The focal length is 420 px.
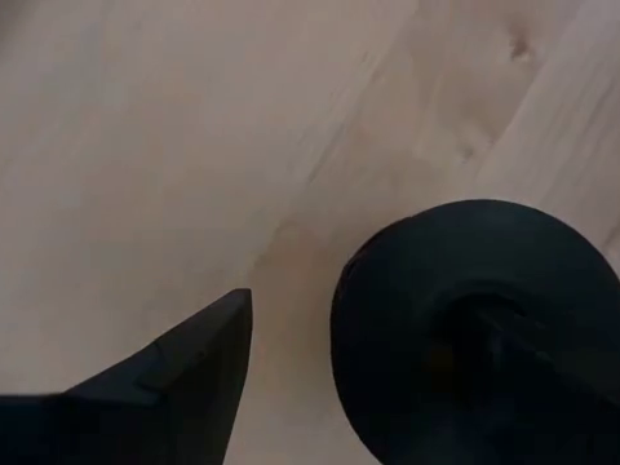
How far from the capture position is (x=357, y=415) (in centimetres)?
9.7

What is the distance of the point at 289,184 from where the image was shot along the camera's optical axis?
0.410ft

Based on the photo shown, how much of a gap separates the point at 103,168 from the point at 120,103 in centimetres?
2.1

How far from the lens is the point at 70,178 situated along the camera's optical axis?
12.9 centimetres

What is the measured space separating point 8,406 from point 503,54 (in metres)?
0.14

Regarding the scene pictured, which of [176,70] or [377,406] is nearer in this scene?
[377,406]

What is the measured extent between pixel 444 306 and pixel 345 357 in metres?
0.03

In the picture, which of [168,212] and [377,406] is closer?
[377,406]

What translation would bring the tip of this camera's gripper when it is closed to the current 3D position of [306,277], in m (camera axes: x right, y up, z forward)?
(-0.011, 0.007, 0.014)

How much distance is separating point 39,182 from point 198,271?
58 millimetres

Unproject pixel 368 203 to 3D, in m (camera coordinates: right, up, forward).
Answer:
(0.017, 0.009, 0.124)

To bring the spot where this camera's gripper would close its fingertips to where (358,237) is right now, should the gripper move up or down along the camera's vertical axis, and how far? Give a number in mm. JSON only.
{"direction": "up", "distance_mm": 19}

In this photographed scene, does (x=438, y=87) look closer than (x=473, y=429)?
No

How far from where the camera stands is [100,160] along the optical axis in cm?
12.9

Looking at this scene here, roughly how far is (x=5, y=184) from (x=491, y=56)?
15.4cm

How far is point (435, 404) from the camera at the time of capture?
93mm

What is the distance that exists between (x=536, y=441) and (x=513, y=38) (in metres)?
0.11

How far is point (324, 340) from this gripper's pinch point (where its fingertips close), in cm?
1.9

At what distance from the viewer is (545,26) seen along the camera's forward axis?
12.3cm

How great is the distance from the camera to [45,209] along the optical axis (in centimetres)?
12.9

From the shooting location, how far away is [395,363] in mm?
96

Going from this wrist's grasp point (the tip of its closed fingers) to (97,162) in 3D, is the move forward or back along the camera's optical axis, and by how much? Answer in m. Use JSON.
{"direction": "forward", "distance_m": 0.019}

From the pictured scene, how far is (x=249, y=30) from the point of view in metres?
0.13

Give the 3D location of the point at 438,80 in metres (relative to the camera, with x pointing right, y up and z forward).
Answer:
(0.038, 0.045, 0.124)

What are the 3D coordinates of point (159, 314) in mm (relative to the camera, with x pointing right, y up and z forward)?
(-45, -25, 126)
